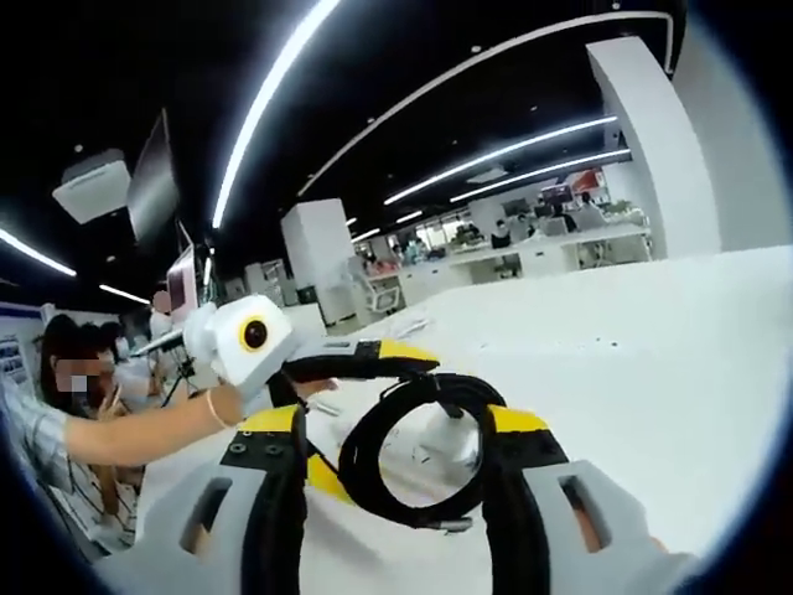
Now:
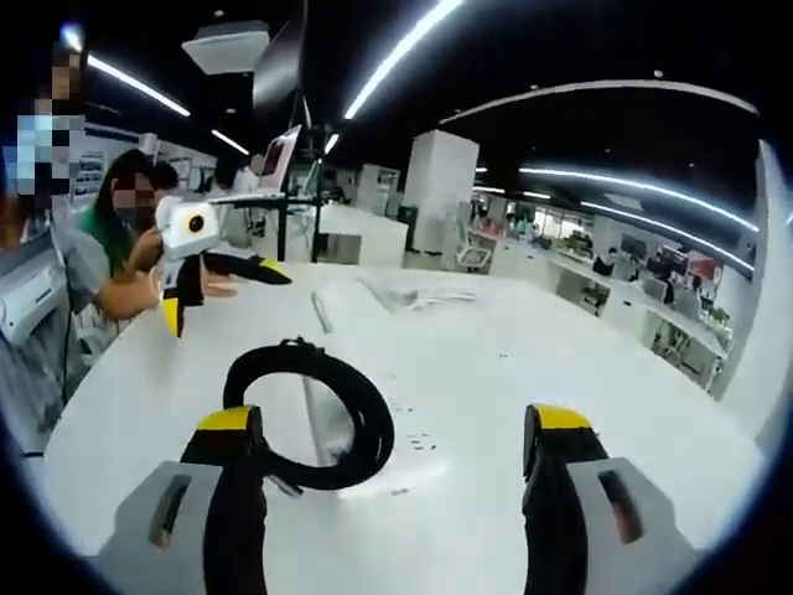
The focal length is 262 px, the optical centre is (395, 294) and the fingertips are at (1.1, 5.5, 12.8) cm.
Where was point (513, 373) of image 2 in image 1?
[505, 350]
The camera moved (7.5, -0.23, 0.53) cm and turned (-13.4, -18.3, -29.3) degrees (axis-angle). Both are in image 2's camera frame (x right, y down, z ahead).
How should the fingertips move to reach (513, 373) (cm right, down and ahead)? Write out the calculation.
Same point in image 1: (505, 350)
Lens distortion: too large to triangulate
Depth by eye ≈ 33.6 cm
Right of the camera ≈ 16.9 cm
Down from the camera ≈ 11.4 cm
Offset = (right, down, depth) − fingertips = (16.9, 11.4, 33.6) − (1.1, 5.5, 12.8) = (15.8, 5.9, 20.8) cm
Between the fingers? no
